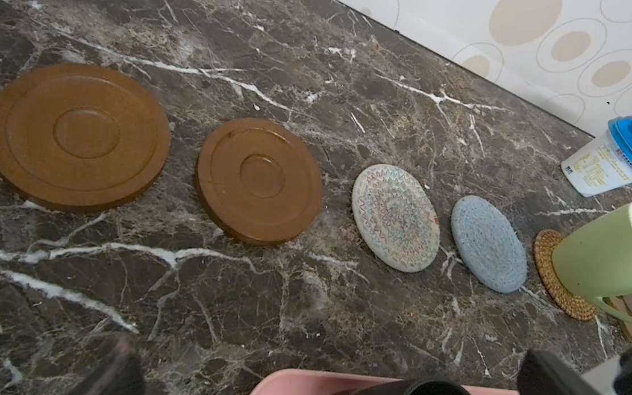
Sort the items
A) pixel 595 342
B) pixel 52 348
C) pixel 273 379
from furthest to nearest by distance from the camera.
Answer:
pixel 595 342 → pixel 273 379 → pixel 52 348

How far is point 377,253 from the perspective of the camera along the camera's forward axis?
1.150 feet

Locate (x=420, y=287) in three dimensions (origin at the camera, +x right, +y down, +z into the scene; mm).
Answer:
(99, 78, 365)

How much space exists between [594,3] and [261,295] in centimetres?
62.3

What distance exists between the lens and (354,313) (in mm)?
323

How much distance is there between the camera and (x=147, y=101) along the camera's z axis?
0.984ft

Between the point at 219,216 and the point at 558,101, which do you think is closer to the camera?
the point at 219,216

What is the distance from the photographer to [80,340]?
23.5 cm

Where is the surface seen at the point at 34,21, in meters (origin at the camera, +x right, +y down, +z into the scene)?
(-0.219, -0.129, 0.296)

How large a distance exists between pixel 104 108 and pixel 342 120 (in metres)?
0.225

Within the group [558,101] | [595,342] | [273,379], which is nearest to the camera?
[273,379]

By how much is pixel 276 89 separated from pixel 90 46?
0.162 m

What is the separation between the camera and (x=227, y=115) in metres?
0.344

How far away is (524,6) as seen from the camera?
546mm

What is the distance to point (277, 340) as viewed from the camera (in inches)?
11.24

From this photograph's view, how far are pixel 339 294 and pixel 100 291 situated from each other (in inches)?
6.72

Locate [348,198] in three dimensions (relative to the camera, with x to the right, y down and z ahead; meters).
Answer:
(0.032, 0.000, 0.370)

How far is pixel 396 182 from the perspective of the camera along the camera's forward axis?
1.314ft

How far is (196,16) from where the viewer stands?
374 millimetres

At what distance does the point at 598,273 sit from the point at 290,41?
419mm

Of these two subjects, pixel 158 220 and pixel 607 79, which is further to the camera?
pixel 607 79

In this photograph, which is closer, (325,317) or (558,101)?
(325,317)

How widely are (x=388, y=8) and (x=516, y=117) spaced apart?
0.269m
